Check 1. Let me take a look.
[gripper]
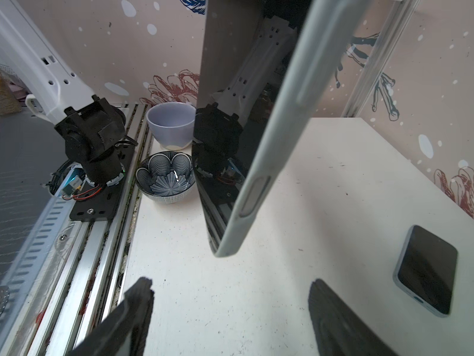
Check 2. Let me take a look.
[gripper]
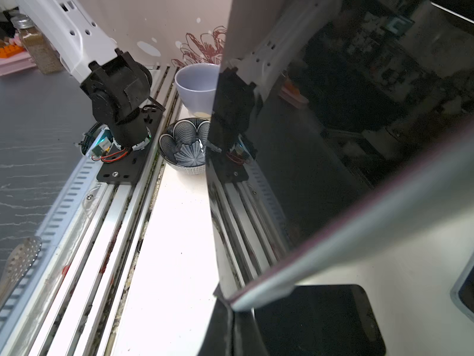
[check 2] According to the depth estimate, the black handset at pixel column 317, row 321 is 9.7 inches from the camera.
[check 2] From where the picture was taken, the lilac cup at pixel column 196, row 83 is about 18.2 inches away.
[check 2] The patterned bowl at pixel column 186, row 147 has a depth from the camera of 15.1 inches.
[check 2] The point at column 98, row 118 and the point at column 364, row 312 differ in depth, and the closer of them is the point at column 364, row 312.
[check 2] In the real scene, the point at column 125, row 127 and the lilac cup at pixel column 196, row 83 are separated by 7.8 inches, point to point.
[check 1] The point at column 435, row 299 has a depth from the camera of 12.4 inches.
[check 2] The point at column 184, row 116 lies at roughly 18.4 inches from the camera.
